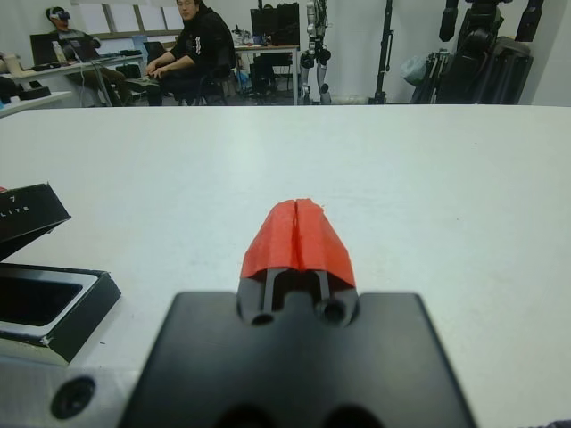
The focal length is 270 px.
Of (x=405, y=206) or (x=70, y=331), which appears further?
(x=405, y=206)

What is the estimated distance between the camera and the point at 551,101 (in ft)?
5.27

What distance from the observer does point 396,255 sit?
0.19m

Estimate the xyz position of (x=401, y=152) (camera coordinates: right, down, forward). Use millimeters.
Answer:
(138, -101, 344)

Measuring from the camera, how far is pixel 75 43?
6.718 ft

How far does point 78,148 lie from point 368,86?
2.69 meters

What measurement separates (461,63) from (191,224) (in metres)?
1.91

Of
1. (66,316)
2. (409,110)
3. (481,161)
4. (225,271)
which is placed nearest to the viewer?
(66,316)

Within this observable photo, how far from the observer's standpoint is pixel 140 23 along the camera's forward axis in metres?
3.03

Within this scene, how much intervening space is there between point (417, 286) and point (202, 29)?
2.38 metres

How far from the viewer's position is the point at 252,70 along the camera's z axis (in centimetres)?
283.3

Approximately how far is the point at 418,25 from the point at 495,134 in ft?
7.88

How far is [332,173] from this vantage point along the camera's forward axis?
30.2cm

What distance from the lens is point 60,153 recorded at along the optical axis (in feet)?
1.26

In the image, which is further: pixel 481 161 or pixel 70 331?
pixel 481 161

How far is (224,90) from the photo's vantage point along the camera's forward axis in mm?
2095

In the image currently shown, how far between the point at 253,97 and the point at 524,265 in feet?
10.47

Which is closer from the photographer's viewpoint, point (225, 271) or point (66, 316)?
point (66, 316)

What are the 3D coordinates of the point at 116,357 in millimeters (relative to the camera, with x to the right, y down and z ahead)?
(-89, 63, 132)

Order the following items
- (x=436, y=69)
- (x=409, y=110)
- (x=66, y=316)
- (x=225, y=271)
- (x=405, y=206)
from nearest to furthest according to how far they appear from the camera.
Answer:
(x=66, y=316) < (x=225, y=271) < (x=405, y=206) < (x=409, y=110) < (x=436, y=69)

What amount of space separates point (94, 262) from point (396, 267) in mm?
212

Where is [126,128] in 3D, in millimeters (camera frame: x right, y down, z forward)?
(-308, -187, 487)

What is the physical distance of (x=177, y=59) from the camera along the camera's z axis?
2.01 metres
